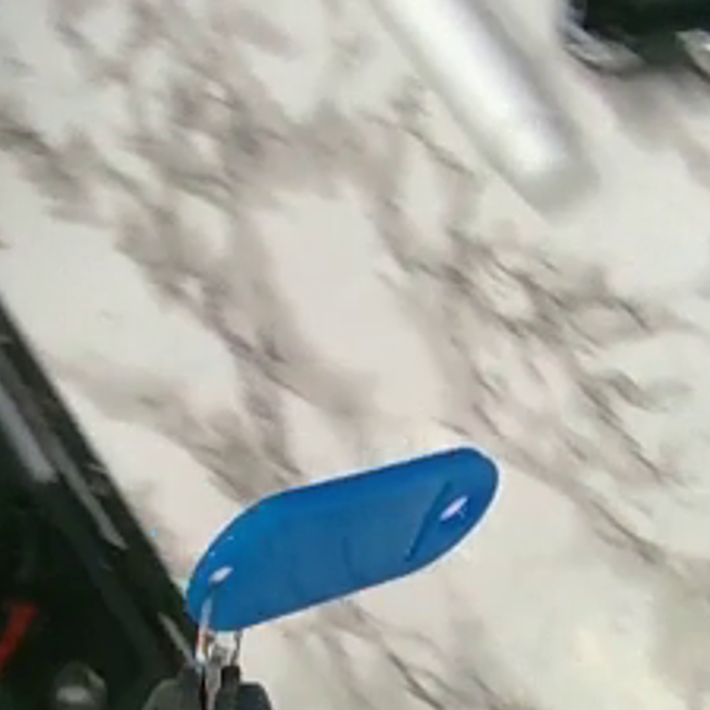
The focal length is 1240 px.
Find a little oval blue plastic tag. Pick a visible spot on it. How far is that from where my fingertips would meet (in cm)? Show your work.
Where the fingertips would meet: pixel (216, 707), depth ≈ 14.9 cm
Little oval blue plastic tag: pixel (317, 544), depth ≈ 15.4 cm
Forward = object depth − fingertip depth = 15.4 − 14.9 = 0.5 cm
Right of the fingertips ≈ 1.2 cm
Down from the fingertips ≈ -1.9 cm
Total distance = √(forward² + right² + down²) = √(0.5² + 1.2² + (-1.9)²) = 2.3 cm
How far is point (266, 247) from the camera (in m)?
0.54
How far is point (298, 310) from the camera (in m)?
0.53
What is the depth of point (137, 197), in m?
0.59
